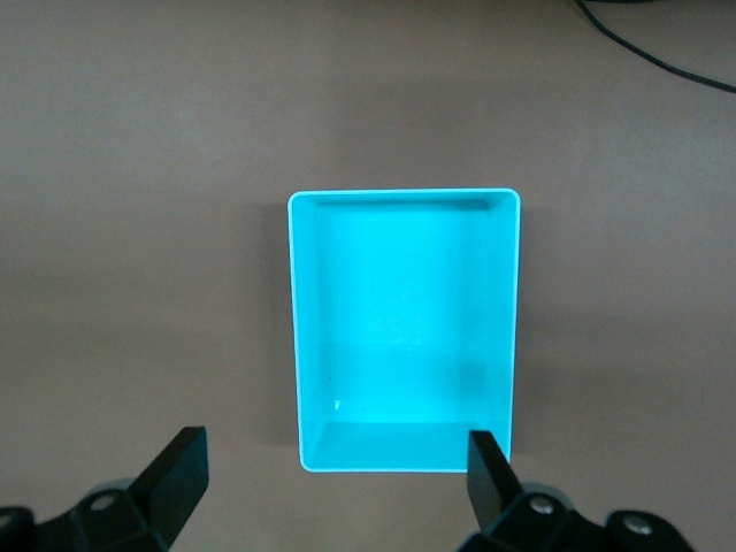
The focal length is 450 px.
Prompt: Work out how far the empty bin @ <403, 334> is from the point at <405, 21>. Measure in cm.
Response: 38.2 centimetres

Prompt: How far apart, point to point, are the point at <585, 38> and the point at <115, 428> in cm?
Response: 79.6 centimetres

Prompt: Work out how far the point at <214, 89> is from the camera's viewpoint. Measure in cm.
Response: 54.6 centimetres

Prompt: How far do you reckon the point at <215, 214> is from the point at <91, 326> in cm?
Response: 23.6 centimetres

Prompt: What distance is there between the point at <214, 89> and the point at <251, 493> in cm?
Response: 54.9 centimetres

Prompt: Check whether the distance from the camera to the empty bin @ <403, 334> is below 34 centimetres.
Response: nope

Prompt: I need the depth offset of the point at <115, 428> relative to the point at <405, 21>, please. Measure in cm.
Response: 10.1 centimetres

